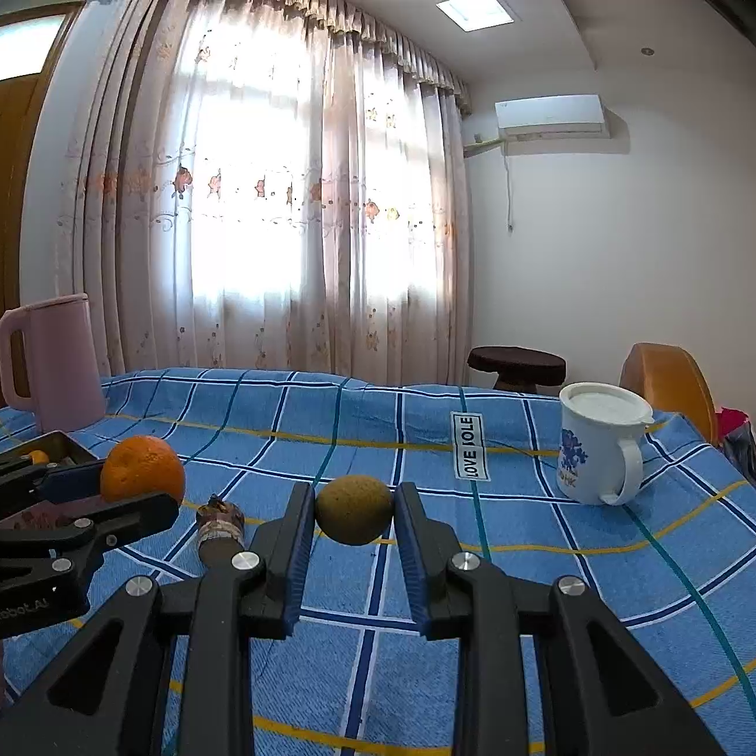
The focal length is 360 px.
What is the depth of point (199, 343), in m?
1.202
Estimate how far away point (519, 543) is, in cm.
23.7
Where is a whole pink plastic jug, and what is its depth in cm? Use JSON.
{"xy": [51, 361], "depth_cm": 40.8}
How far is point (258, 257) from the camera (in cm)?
130.3
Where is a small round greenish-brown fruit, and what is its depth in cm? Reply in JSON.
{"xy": [355, 509], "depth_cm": 11.3}
